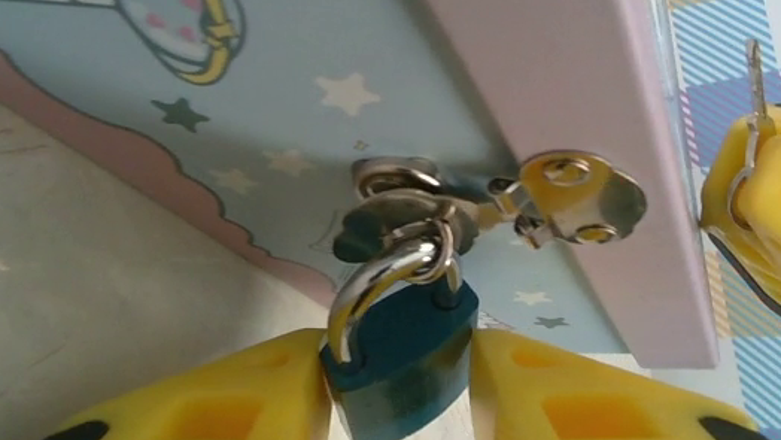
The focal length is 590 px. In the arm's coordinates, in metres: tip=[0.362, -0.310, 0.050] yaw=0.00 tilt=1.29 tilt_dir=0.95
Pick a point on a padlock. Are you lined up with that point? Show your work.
Padlock: at (406, 352)
Going straight down, the gripper lands at: (401, 360)
Offset right in the picture ≈ -0.012 m
Offset up in the picture ≈ 0.000 m
Picture right, in the arm's axes = (cos(yaw), sin(yaw)) = (cos(0.00), sin(0.00)) = (1.000, 0.000)
Picture up, in the arm's axes = (-sin(yaw), cos(yaw)) = (0.000, 1.000)
Move = offset right · picture right + offset up · picture up = -0.012 · (1.000, 0.000) + 0.000 · (0.000, 1.000) = (-0.012, 0.000) m
New position = tip + move = (0.362, -0.310) + (-0.012, 0.000) = (0.350, -0.310) m
Distance to move = √((-0.012)² + 0.000²) = 0.012 m
Lined up (within 0.02 m)? 0.012 < 0.02, so yes
